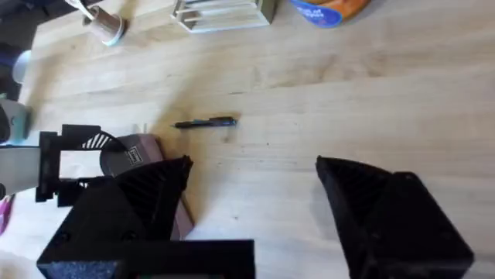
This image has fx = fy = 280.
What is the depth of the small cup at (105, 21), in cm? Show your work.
Physical size ≈ 6.1 cm
Edge pixels: (96, 35), (111, 14)
Size in pixels = √((111 − 96)² + (35 − 14)²) = 26 px
Distance from the camera = focal length × physical size ÷ size in pixels = 280 × 6.1 ÷ 26 = 65.7 cm
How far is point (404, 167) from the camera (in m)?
0.356
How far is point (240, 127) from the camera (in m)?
0.479
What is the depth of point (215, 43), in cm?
54.8
